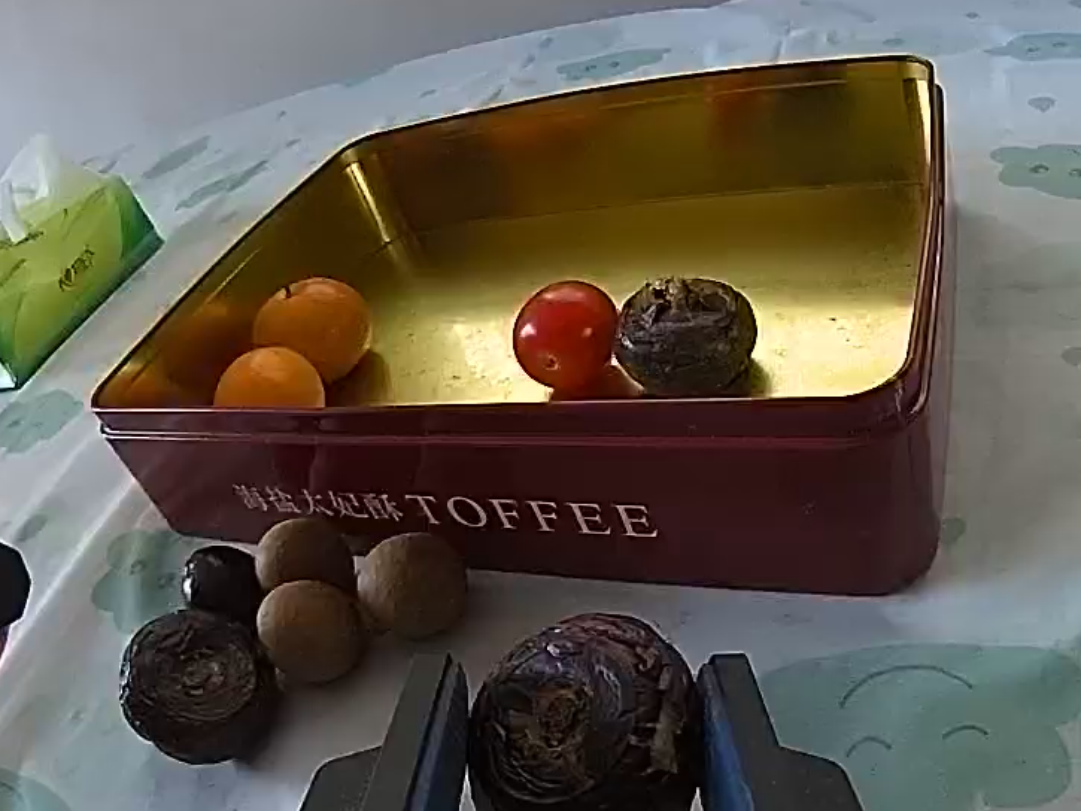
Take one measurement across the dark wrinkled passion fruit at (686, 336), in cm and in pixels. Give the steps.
True size ~ 3.7 cm
Opposite edges: (616, 336), (756, 336)
Size in pixels = 756 - 616 = 140 px
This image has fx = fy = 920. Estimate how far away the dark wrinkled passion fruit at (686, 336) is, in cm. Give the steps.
Distance = focal length * true size / size in pixels = 920 * 3.7 / 140 = 24.3 cm
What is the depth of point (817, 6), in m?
0.471
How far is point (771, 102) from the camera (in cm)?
29.3
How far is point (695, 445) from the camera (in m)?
0.169
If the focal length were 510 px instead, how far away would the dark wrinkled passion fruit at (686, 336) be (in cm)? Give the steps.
Distance = focal length * true size / size in pixels = 510 * 3.7 / 140 = 13.5 cm
